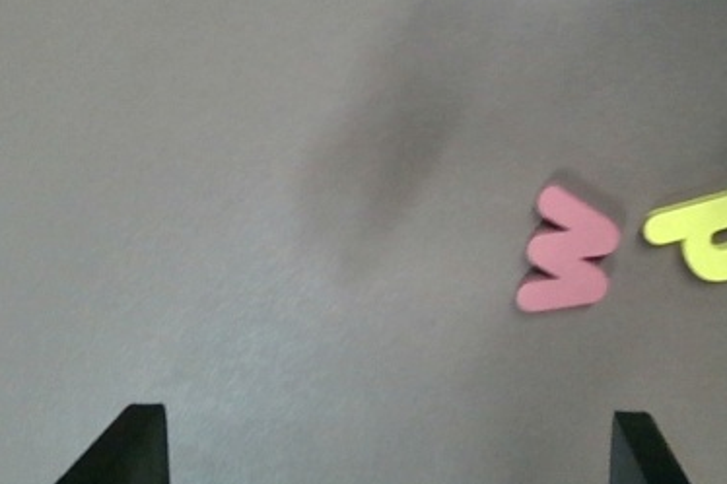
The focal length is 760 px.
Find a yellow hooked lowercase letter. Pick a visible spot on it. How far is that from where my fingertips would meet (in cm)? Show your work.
Where the fingertips would meet: at (390, 448), depth: about 16.4 cm
Yellow hooked lowercase letter: at (708, 216), depth: about 20.7 cm
Forward = object depth - fingertip depth = 20.7 - 16.4 = 4.3 cm
Right of the fingertips: about 8.5 cm
Down from the fingertips: about -4.8 cm
Total distance = sqrt(forward^2 + right^2 + down^2) = sqrt(4.3^2 + 8.5^2 + (-4.8)^2) = 10.7 cm
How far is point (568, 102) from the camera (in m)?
0.213
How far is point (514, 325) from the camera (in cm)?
22.2
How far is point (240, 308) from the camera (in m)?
0.227
